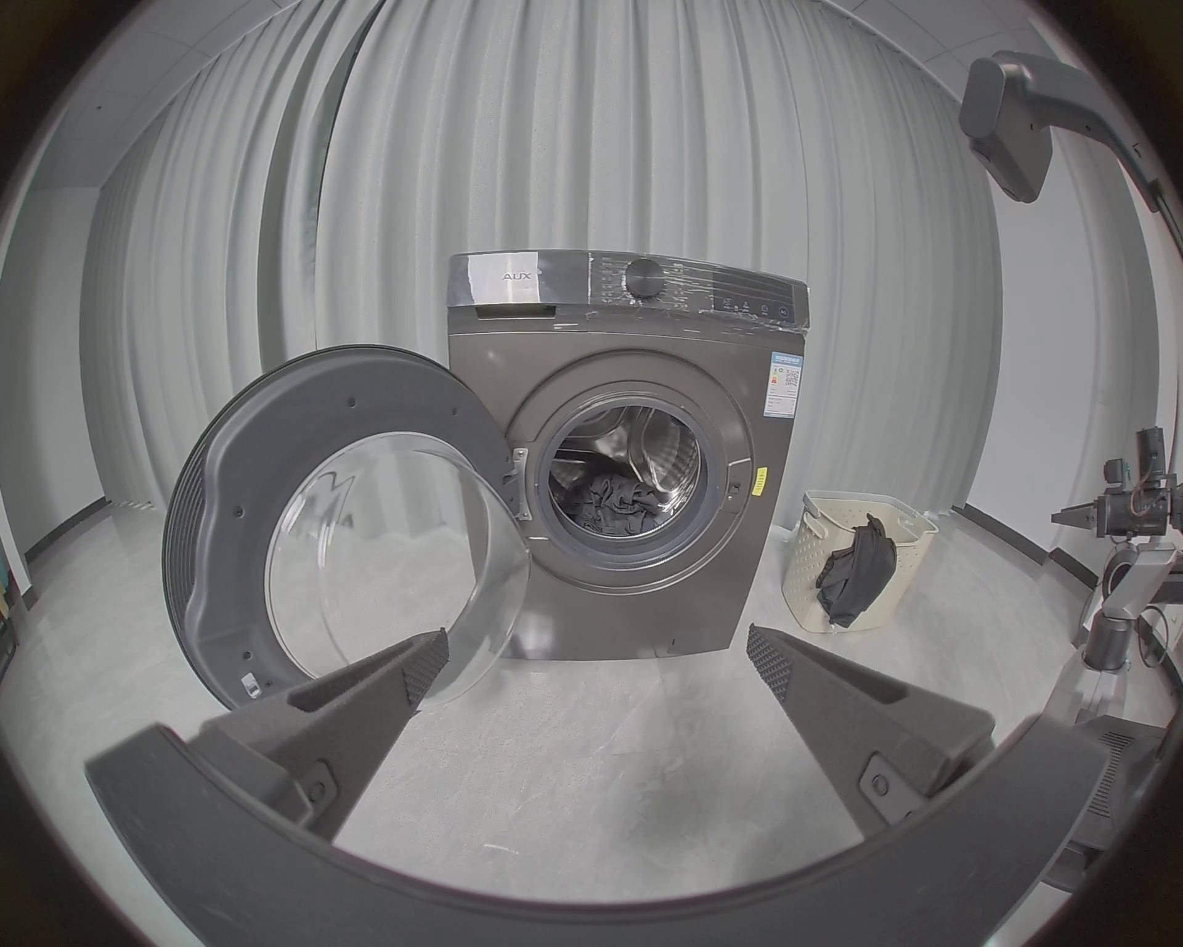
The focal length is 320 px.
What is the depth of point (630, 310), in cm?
44.2
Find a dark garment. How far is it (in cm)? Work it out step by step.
Pixel: (613, 504)
Opposite edges: (571, 491), (653, 518)
Size in pixels = √((653 − 571)² + (518 − 491)²) = 86 px
True size ≈ 21.5 cm
Depth = focal length × true size / size in pixels = 320 × 21.5 / 86 = 80.0 cm
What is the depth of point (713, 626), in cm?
68.1
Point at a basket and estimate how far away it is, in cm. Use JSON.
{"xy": [832, 537], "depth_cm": 68.4}
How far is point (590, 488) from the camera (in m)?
0.757
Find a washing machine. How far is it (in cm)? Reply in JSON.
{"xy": [638, 386], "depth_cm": 50.0}
